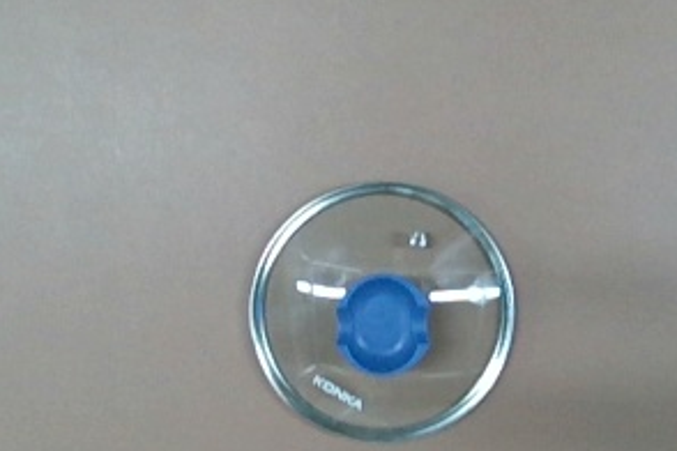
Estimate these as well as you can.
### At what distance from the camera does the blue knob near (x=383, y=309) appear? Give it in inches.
20.9

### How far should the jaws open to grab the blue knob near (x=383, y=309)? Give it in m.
0.052

